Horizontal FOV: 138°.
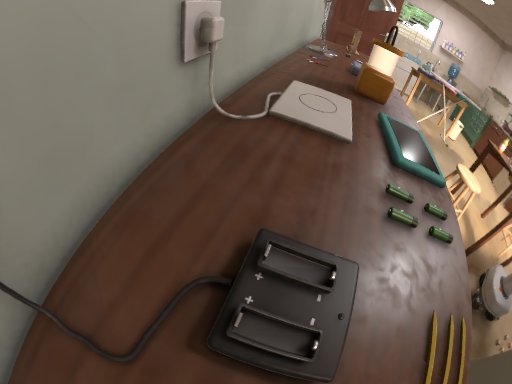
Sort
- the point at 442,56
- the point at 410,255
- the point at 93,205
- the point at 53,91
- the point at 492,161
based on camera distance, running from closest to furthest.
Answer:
the point at 53,91
the point at 93,205
the point at 410,255
the point at 492,161
the point at 442,56

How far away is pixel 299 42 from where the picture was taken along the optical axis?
2.773 feet

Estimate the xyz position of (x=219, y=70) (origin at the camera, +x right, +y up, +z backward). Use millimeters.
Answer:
(-64, 214, -327)

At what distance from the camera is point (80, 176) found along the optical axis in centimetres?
15.3

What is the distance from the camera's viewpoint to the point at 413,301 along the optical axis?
0.164m

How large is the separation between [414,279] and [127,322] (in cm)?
29.1

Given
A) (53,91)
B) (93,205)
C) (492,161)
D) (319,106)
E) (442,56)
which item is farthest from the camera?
(442,56)

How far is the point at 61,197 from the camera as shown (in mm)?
135

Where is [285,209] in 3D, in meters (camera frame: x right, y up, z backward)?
(0.031, -0.019, -0.223)

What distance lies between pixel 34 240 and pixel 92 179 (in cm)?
8.7

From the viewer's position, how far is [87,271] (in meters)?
0.144

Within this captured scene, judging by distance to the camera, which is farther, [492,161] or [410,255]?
[492,161]

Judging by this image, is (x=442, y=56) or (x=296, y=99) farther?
(x=442, y=56)

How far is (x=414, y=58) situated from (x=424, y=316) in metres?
5.597

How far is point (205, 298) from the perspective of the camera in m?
0.154

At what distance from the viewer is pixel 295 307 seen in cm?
13.8

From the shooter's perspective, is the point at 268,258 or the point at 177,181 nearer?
the point at 268,258

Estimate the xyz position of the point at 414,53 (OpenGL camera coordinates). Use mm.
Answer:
(3691, 3225, -3194)

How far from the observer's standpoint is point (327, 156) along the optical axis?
0.294m

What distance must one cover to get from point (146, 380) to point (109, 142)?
0.717 ft

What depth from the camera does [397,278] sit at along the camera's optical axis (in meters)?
0.181

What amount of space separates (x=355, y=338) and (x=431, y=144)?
325.3 cm

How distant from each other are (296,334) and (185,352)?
8.5cm
